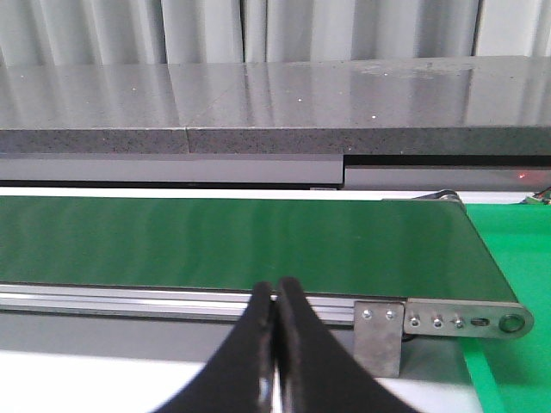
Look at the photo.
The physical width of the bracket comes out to 3.2cm.
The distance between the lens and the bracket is 29.0cm.
